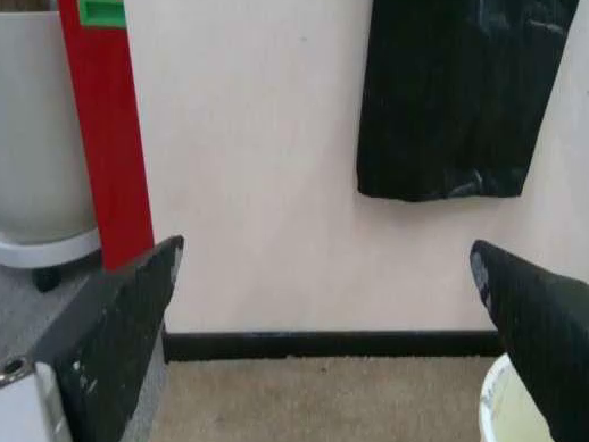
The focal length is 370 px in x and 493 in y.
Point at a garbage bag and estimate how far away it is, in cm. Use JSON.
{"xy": [463, 76], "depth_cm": 56.9}
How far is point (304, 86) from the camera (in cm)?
61.2
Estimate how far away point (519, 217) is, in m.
0.720
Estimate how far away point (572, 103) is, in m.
0.641
